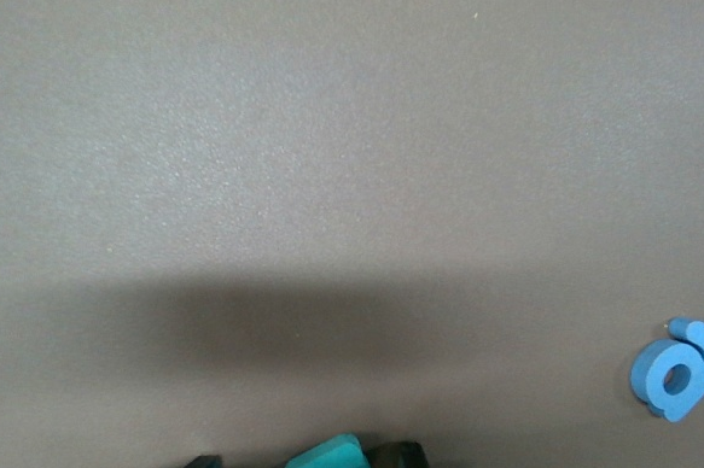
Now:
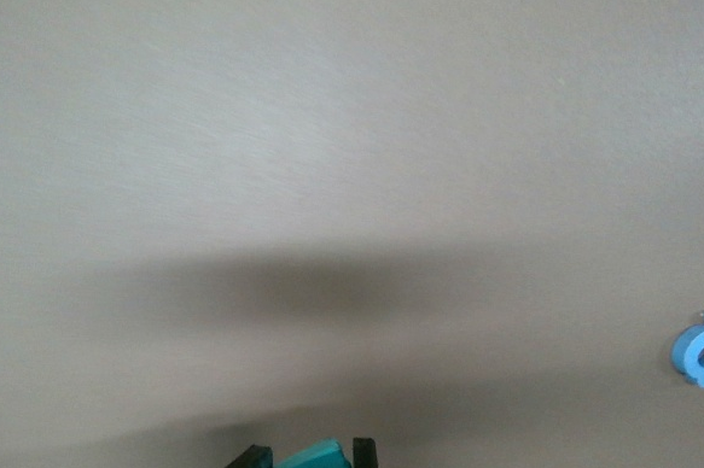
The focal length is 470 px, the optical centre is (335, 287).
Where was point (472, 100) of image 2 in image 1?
[364, 41]
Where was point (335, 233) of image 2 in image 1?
[178, 211]
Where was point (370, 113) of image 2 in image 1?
[224, 52]
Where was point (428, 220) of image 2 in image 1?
[307, 196]
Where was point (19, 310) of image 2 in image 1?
out of view
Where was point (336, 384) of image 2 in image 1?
[184, 420]
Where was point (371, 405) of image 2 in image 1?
[234, 450]
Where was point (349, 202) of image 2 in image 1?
[197, 169]
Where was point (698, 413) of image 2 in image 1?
[667, 453]
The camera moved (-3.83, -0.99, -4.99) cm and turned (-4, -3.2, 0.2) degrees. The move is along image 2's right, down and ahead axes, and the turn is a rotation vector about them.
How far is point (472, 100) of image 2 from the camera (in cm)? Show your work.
In image 1: (364, 41)
Lens distortion: small
Without the rotation = (364, 41) rotated by (4, 3.2, -0.2) degrees = (391, -4)
Parallax in y = -4 - 100 = -104 px
Pixels from centre = -4 - 287 = -291 px
Depth = (focal length * move down - pixels from centre * move ahead) / parallax = (470 * (-0.99) - (-291) * (-4.99)) / (-104) = (-465.3 - 1452.09) / (-104) = -1917.39 / (-104) = 18.4 cm
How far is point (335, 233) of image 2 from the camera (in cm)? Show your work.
In image 1: (178, 211)
Lens distortion: small
Without the rotation = (178, 211) rotated by (4, 3.2, -0.2) degrees = (204, 179)
Parallax in x = 204 - 335 = -131 px
Pixels from centre = 204 - 335 = -131 px
Depth = (focal length * move right - pixels from centre * move ahead) / parallax = (470 * (-3.83) - (-131) * (-4.99)) / (-131) = (-1800.1 - 653.69) / (-131) = -2453.79 / (-131) = 18.7 cm
